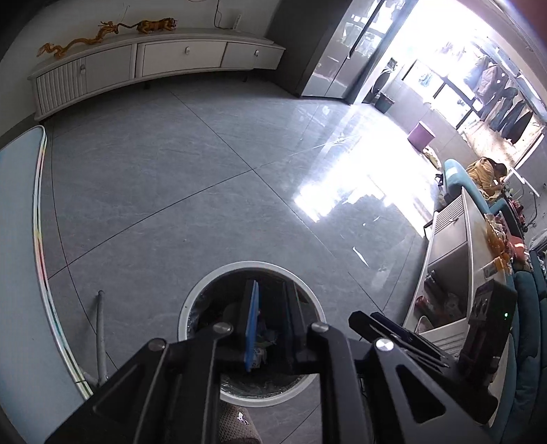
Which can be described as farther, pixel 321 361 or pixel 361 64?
pixel 361 64

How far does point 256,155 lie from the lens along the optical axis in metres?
0.950

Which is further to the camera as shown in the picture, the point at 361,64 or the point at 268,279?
the point at 361,64

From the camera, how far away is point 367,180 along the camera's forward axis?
1.225m

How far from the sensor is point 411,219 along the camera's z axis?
1.214 meters

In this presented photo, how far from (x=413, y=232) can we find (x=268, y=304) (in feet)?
3.777

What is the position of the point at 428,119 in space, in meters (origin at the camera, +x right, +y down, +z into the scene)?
(2.617, -1.755, 2.573)

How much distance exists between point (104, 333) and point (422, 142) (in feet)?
11.674

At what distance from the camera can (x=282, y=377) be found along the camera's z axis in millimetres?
310

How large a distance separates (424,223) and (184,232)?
1.538 meters

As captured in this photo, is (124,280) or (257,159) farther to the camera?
(257,159)

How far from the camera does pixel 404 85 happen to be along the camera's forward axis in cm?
255.0

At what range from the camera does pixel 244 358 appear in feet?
0.224

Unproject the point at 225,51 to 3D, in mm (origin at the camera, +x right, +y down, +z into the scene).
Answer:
(-320, -1165, 1076)

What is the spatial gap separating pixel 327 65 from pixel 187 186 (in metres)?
1.574

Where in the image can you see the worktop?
(16, 275)

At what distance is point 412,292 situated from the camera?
85.2 centimetres

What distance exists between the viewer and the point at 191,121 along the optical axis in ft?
3.088
